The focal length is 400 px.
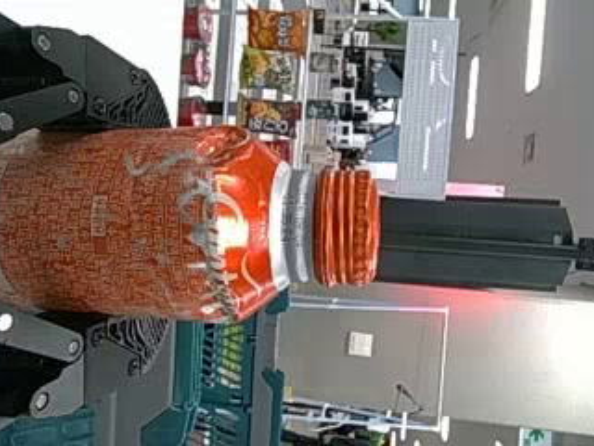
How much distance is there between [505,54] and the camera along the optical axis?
474.8 cm

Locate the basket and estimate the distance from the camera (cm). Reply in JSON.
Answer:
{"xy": [268, 391], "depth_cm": 53.8}

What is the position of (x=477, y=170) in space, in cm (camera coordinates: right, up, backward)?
(225.3, 65.9, -487.4)

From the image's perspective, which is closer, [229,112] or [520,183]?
[229,112]

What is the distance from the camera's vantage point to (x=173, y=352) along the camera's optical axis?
24.2 centimetres

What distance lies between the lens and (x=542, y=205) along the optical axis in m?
1.452

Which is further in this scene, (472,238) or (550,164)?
(550,164)

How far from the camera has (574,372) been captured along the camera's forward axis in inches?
79.85

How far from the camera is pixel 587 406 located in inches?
79.51

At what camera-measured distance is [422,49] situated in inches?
61.21

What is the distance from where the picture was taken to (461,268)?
57.86 inches

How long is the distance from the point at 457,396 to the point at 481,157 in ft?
11.536

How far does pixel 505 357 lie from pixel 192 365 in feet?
7.476

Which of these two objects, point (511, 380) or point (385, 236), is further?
point (511, 380)

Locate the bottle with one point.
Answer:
(129, 223)

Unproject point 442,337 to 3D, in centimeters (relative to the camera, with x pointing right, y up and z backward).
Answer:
(76.2, -59.6, -205.9)

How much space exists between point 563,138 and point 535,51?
3.816 ft

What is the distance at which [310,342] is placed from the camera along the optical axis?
229.2 cm

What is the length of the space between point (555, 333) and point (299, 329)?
1.376m
